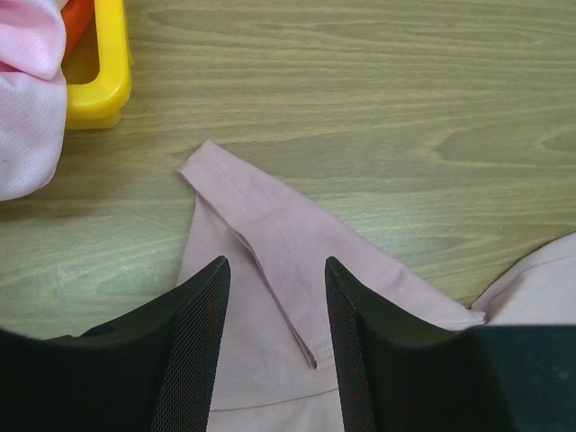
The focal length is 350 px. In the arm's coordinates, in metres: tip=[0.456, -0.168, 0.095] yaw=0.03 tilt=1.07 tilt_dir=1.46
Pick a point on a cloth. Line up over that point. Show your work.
Cloth: pixel (32, 33)
Where the gripper would land: (250, 271)
Offset right in the picture ≈ -0.097 m
Offset up in the picture ≈ 0.086 m
Picture right, in the arm's axes = (cos(yaw), sin(yaw)) = (cos(0.03), sin(0.03)) = (1.000, 0.030)
Picture up, in the arm's axes = (-sin(yaw), cos(yaw)) = (-0.030, 1.000)
Move = offset right * picture right + offset up * picture up = -0.097 * (1.000, 0.030) + 0.086 * (-0.030, 1.000) = (-0.100, 0.083) m
New position = tip + move = (0.456, -0.168) + (-0.100, 0.083) = (0.356, -0.085) m
Length of the move = sqrt((-0.100)^2 + 0.083^2) = 0.130 m
Lined up already (within 0.02 m)? 0.130 >= 0.02, so no
